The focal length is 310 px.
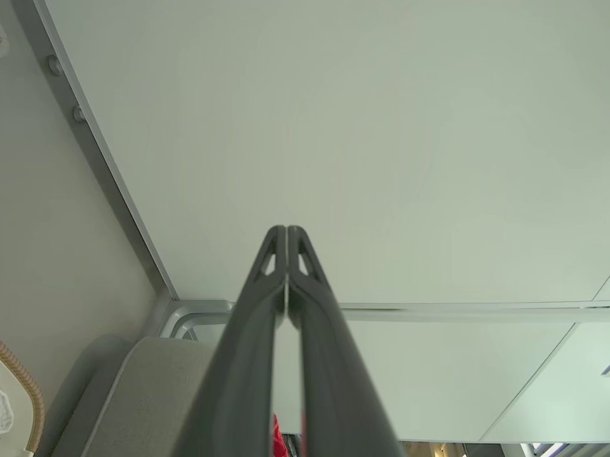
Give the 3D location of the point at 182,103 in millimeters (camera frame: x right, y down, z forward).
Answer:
(-216, -222, 525)

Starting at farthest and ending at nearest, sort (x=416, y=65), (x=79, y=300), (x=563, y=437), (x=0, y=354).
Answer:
(x=563, y=437) > (x=79, y=300) > (x=416, y=65) > (x=0, y=354)

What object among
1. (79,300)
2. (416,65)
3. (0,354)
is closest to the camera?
(0,354)

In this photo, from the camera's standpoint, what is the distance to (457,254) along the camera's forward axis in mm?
720

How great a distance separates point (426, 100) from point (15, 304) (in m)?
0.754

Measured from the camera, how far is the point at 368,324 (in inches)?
34.21

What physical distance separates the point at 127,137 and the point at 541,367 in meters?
1.256

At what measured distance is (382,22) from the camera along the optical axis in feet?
1.456

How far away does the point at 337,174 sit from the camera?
0.608m

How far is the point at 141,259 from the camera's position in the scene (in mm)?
836

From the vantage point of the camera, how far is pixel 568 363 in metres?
0.929

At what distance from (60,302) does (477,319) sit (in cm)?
96.0

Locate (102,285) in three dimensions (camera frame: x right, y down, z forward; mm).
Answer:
(-463, 133, 675)

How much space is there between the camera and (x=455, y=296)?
81.4cm

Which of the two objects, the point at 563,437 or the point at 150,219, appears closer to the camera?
the point at 150,219

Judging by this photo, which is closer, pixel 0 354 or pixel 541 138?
pixel 0 354

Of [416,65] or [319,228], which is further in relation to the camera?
[319,228]

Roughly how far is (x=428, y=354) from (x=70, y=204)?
1000 mm

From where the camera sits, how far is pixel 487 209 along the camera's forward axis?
638mm

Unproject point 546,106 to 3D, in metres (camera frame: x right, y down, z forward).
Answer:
(0.384, -0.194, 0.509)

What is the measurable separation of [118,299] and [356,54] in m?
0.746

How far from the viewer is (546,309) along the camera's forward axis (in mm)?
805

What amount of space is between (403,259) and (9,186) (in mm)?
780
